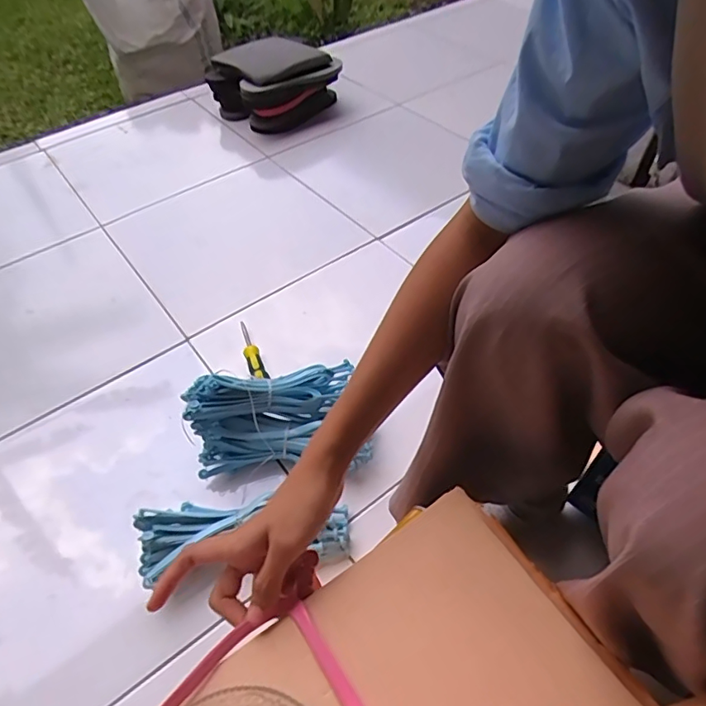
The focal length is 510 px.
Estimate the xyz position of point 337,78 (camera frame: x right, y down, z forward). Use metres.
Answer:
(-0.035, -0.634, 1.176)

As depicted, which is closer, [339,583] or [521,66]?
[521,66]

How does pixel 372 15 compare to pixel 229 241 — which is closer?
pixel 229 241

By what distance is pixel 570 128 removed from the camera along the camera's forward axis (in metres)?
0.27

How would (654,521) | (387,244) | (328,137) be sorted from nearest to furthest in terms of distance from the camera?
(654,521) < (387,244) < (328,137)

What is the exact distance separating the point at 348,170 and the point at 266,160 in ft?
0.72

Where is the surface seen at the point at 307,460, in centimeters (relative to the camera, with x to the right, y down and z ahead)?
(-3.2, 7.6, 36.0)

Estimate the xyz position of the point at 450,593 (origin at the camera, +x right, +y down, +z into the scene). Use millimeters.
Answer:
(65, 159, 337)

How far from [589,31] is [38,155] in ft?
4.16

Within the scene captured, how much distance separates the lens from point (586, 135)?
270mm

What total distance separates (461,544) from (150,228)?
0.93 metres

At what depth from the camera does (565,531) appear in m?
0.61

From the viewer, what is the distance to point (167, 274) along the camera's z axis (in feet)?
3.81

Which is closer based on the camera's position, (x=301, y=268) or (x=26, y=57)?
(x=301, y=268)

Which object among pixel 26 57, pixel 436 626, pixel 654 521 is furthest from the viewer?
pixel 26 57

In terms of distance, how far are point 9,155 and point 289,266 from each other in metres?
0.68

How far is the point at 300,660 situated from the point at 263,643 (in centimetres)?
2.7

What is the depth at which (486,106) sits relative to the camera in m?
1.46

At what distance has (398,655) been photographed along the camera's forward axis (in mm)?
314

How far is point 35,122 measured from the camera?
177.0 cm

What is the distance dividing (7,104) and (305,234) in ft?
4.48

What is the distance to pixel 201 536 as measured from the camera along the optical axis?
56.2cm

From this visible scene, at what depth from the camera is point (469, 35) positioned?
1543 mm
